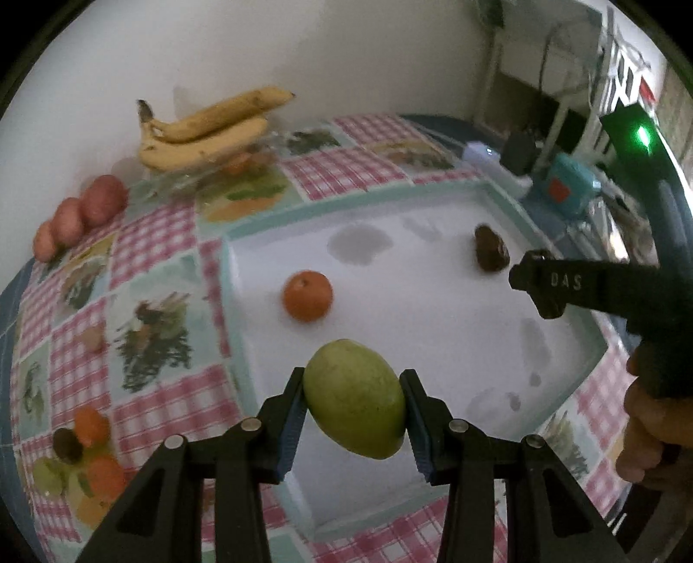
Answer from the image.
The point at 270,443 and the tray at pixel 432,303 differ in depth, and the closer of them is the point at 270,443.
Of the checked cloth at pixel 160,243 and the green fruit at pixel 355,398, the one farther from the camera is the checked cloth.
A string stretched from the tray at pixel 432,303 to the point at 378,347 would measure 6.0 centimeters.
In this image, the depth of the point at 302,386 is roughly 10.6 centimeters.
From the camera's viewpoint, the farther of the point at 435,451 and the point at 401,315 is the point at 401,315.
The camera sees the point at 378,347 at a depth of 18.7 centimeters.
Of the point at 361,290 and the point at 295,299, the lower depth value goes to the point at 295,299.
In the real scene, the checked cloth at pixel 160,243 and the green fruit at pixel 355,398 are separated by 27.1 centimeters, point to point.
